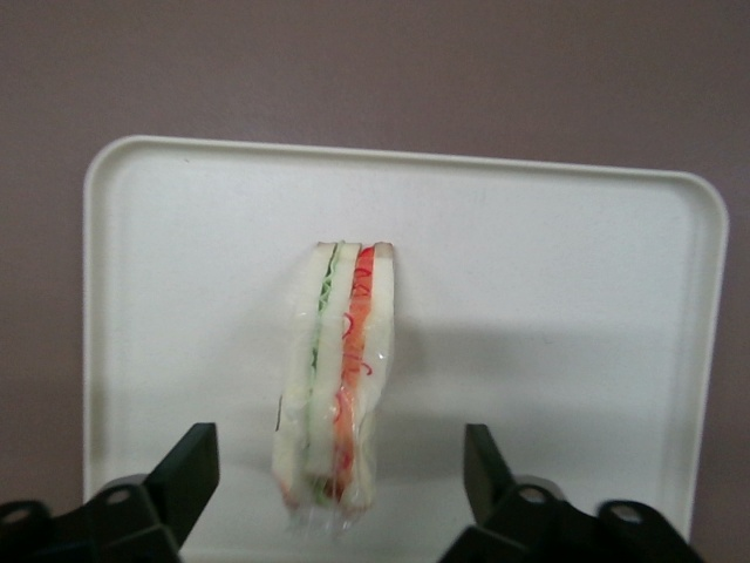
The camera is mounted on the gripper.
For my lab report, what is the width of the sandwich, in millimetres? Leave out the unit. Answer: 46
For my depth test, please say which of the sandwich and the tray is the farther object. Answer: tray
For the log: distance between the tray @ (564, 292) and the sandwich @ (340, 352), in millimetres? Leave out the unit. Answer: 154
